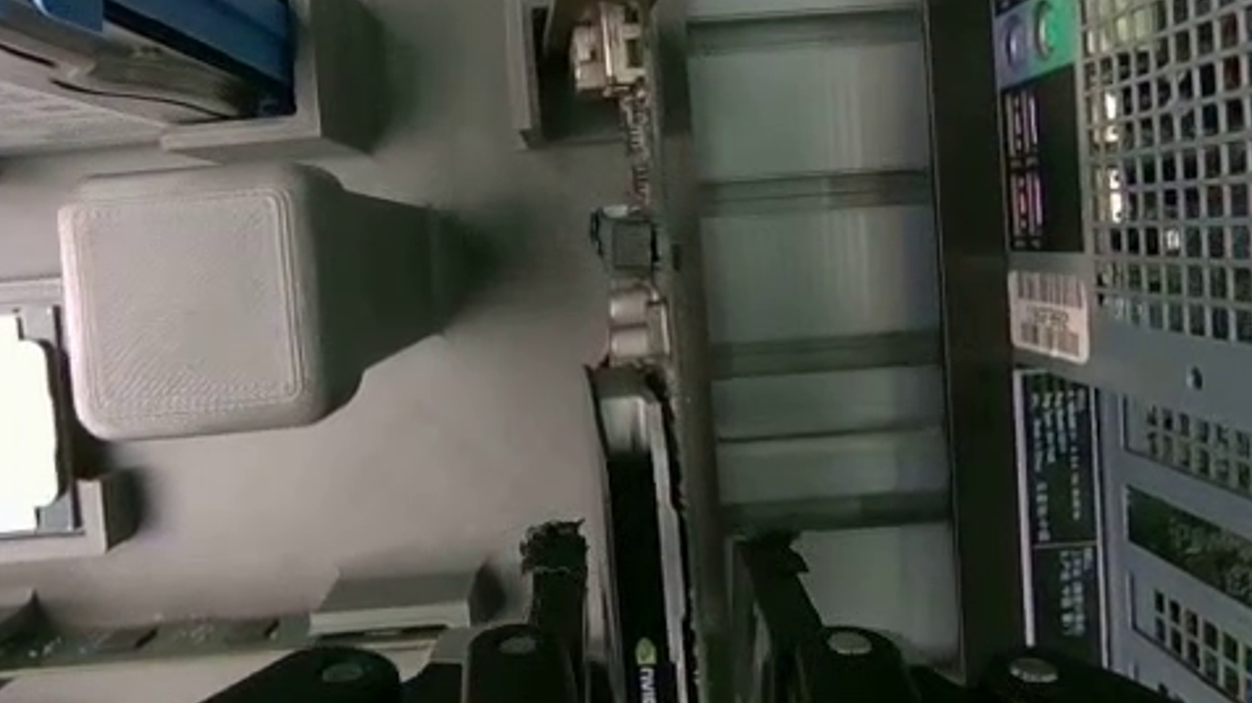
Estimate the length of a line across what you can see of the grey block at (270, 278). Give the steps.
True size ≈ 2.8 cm
Edge pixels: (260, 166), (284, 424)
Size in pixels = sqrt((284 - 260)^2 + (424 - 166)^2) = 259 px
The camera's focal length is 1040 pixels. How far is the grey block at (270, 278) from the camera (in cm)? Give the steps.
Depth = focal length * true size / size in pixels = 1040 * 2.8 / 259 = 11.2 cm
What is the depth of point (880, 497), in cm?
25.5
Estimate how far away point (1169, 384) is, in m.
0.17
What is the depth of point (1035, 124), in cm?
21.7
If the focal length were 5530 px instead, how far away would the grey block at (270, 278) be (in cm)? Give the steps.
Depth = focal length * true size / size in pixels = 5530 * 2.8 / 259 = 59.8 cm
